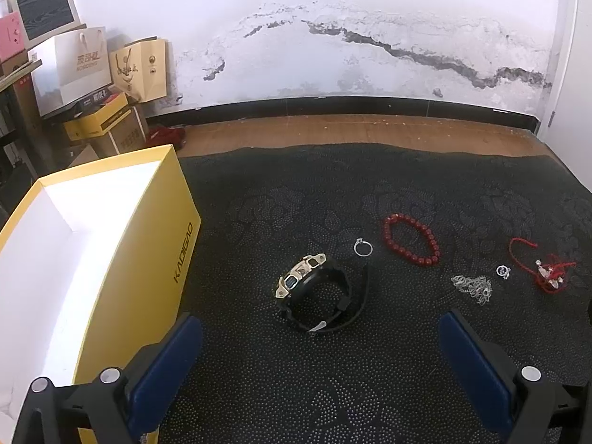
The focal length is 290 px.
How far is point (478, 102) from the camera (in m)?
1.394
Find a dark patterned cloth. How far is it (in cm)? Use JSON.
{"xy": [290, 433], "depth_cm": 17.5}
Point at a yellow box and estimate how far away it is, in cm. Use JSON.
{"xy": [79, 282], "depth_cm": 26.5}
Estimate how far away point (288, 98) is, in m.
1.447
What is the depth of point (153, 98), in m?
1.246
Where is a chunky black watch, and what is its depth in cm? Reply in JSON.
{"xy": [314, 268], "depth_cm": 23.0}
